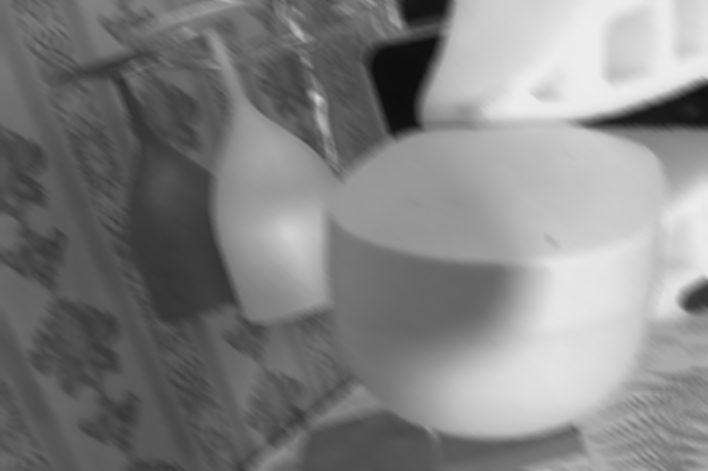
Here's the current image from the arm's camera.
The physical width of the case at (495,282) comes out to 37 mm.
